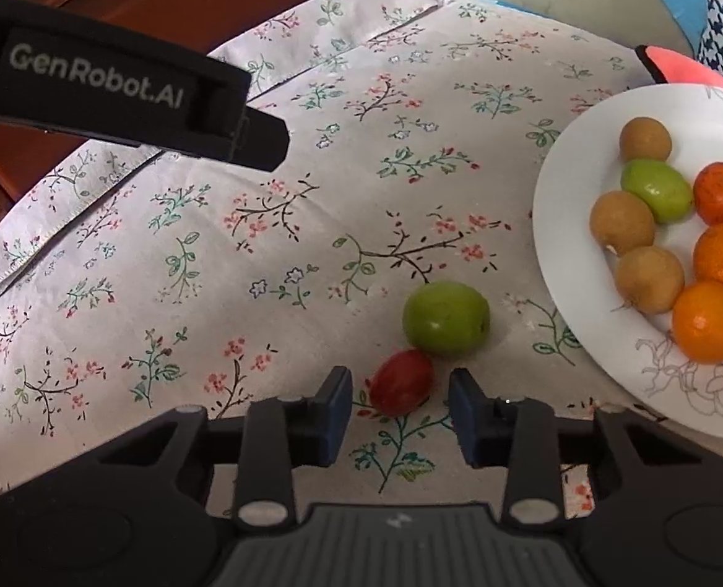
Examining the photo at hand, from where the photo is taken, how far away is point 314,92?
31.8 cm

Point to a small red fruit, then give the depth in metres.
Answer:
(403,381), 0.163 metres

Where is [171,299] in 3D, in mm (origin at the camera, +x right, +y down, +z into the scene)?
(-103, 4, 234)

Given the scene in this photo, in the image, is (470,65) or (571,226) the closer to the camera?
(571,226)

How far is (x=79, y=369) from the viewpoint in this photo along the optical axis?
223 mm

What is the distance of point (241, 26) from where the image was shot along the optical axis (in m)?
0.341

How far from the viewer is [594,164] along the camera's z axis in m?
0.202

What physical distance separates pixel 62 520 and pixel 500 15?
1.419 ft

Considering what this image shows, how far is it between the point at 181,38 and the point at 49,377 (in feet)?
0.896

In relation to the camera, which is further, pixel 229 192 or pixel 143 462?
pixel 229 192

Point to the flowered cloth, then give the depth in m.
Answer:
[281, 226], 0.242 m

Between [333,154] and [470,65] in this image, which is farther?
[470,65]

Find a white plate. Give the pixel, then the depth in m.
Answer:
(566,287), 0.175 m

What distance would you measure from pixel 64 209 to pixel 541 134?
33.9 cm

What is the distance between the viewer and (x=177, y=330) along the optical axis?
221mm

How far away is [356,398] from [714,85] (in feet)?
0.922

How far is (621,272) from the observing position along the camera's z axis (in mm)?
159

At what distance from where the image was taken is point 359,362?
188mm

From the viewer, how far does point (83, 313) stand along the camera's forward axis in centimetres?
24.7

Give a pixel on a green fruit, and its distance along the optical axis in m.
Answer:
[446, 317], 0.164 m

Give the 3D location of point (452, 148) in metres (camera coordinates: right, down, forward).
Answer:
(0.051, -0.082, 0.249)
